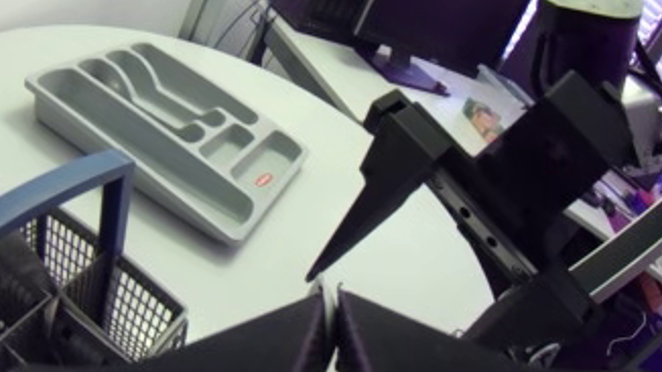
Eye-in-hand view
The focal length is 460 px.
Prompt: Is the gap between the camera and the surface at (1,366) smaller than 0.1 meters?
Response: No.

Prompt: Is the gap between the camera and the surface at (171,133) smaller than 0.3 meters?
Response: No.

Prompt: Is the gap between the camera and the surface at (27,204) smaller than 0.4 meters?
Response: Yes.

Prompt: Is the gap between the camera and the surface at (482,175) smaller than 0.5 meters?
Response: Yes.

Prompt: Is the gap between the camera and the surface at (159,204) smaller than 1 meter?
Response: Yes.

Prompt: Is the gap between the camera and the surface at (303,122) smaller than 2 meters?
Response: Yes.

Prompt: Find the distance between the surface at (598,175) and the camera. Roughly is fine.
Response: Roughly 0.17 meters.

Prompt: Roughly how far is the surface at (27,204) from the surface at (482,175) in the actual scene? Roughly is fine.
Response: Roughly 0.22 meters.

